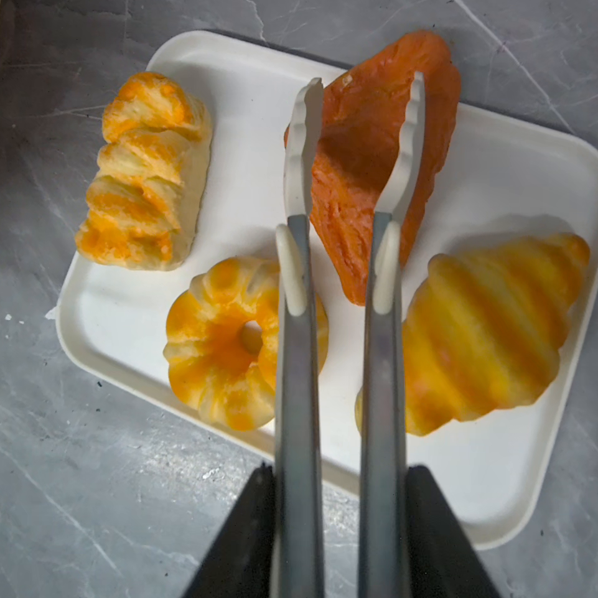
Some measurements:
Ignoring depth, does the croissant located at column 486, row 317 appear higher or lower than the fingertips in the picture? Higher.
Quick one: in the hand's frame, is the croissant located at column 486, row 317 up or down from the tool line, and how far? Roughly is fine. 3 cm down.
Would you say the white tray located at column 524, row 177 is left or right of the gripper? Right.
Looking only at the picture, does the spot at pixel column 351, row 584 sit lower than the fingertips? Yes.
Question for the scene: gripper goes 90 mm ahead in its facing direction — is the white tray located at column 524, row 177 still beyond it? Yes.
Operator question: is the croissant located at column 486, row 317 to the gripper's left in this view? No.
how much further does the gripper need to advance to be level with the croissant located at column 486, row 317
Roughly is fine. Approximately 10 cm.
